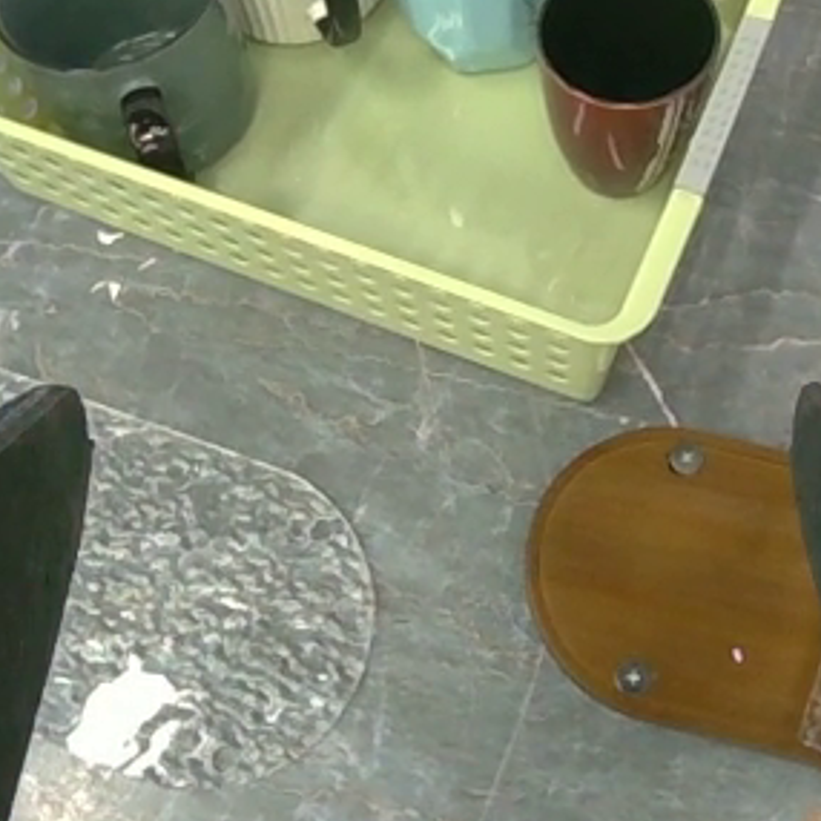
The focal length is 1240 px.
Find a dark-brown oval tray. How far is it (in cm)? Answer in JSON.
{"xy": [676, 578], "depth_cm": 42.1}
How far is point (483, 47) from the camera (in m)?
0.517
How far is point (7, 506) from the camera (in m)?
0.121
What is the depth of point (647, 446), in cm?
44.2
